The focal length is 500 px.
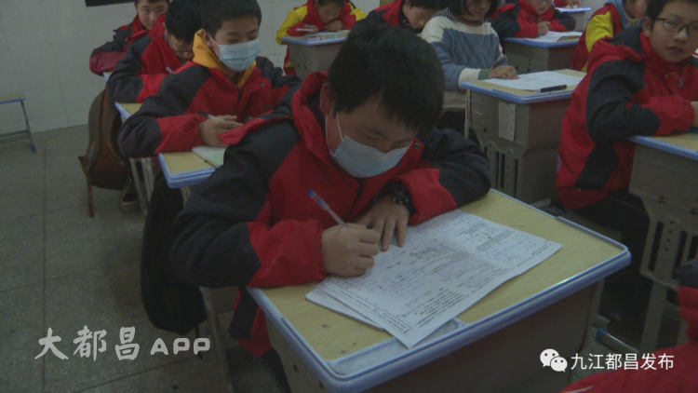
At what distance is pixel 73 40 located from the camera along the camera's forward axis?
15.7 feet

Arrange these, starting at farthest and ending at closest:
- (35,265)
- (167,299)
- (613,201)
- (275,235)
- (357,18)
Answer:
(357,18) > (35,265) > (613,201) > (167,299) > (275,235)

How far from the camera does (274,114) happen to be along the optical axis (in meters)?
1.08

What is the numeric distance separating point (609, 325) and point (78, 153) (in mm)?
3978

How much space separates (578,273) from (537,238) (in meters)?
0.12

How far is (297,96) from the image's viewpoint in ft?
3.26

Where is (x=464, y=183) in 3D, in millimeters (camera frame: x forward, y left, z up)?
(1095, -252, 27)

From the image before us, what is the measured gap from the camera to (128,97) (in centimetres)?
221

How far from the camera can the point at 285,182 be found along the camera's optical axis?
0.94m

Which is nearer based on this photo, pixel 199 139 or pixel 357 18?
pixel 199 139

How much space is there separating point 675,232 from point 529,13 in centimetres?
295

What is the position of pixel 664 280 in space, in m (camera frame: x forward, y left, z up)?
(1.57, -0.99, -0.26)

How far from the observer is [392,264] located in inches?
33.9

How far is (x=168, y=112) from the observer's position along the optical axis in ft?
5.43

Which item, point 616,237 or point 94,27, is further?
point 94,27

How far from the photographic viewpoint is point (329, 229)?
87 centimetres

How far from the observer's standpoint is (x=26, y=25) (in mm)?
4562

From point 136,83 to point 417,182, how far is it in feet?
5.49

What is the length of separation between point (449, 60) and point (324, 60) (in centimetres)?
138

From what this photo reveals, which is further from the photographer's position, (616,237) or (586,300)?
(616,237)

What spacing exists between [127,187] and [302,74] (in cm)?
170

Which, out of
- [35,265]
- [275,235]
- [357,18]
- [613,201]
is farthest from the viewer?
[357,18]

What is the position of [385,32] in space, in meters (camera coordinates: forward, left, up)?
(0.90, -0.07, 0.30)
